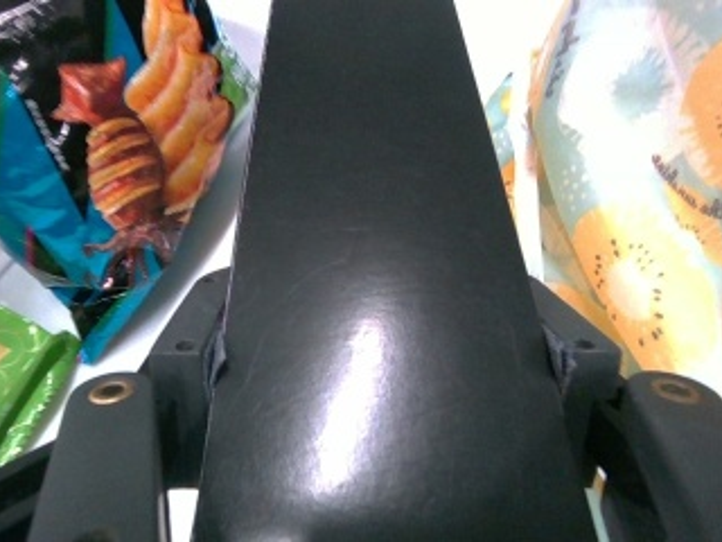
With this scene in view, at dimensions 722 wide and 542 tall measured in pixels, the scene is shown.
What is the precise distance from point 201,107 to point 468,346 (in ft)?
0.503

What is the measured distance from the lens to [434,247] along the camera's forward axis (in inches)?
3.38

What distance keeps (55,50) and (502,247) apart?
0.134 metres

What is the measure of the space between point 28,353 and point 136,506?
15.0cm

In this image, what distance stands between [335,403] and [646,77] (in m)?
0.148

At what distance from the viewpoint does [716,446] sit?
60mm

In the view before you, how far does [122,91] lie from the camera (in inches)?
5.96

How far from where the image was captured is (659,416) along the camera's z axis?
0.064 meters

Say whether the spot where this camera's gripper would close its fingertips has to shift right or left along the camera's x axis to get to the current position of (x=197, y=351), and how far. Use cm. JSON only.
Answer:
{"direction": "left", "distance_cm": 2.3}

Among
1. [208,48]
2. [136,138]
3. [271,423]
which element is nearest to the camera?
[271,423]

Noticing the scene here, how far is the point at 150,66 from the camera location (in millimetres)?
160

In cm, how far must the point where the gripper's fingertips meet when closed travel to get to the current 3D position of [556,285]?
9.0

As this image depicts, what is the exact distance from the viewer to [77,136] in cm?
14.2

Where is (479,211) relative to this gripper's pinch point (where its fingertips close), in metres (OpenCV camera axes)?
(0.022, -0.018, -0.023)

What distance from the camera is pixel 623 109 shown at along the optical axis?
0.158 metres

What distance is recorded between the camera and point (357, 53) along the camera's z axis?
0.120 metres

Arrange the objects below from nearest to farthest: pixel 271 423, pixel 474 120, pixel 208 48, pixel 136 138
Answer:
pixel 271 423 → pixel 474 120 → pixel 136 138 → pixel 208 48

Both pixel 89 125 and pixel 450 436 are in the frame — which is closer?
pixel 450 436

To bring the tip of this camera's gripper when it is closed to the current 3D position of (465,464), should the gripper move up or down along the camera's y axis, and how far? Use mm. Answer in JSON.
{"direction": "down", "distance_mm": 19}

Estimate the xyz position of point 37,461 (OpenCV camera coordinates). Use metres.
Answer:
(-0.044, 0.026, 0.063)

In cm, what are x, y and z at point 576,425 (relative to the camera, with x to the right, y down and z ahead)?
(3.3, 2.4, 7.8)

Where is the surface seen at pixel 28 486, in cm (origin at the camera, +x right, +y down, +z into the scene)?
(-4.5, 2.9, 6.1)

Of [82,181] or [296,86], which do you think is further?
[82,181]

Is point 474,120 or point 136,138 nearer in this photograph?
point 474,120

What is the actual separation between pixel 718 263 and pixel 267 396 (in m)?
0.148

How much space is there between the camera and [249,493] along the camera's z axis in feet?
0.206

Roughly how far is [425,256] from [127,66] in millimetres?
127
